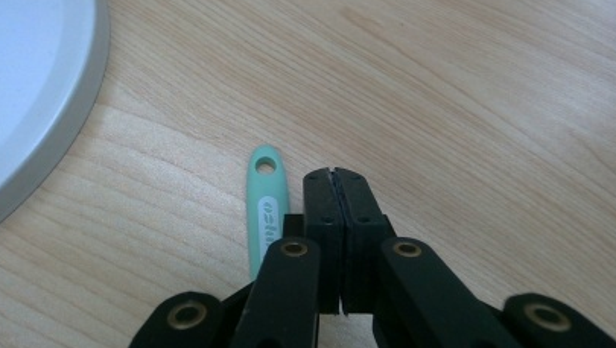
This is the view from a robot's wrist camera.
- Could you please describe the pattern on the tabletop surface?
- Wood grain
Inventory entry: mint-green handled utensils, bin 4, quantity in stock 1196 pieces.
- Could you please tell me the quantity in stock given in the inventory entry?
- 1196 pieces
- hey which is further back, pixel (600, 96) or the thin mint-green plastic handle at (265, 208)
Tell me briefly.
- Pixel (600, 96).
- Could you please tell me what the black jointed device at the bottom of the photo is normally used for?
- Gripping and picking up objects
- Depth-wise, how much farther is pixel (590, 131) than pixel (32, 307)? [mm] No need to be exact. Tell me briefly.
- Roughly 46 mm farther from the camera.
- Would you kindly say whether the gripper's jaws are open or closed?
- Closed
